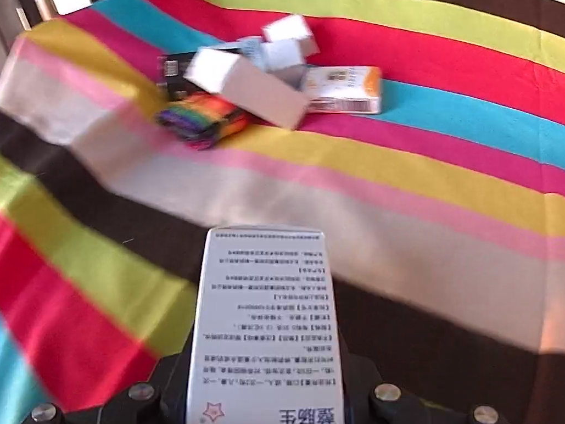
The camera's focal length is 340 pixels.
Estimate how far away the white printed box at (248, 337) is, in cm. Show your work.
Real span ≈ 3.9 cm
Edges: (191, 337), (339, 337)
Apparent span = 339 − 191 = 148 px
Distance from the camera = focal length × real span / apparent span = 340 × 3.9 / 148 = 9.0 cm
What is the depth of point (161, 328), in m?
0.188
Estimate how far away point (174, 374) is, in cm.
8.6
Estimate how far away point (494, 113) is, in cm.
25.7
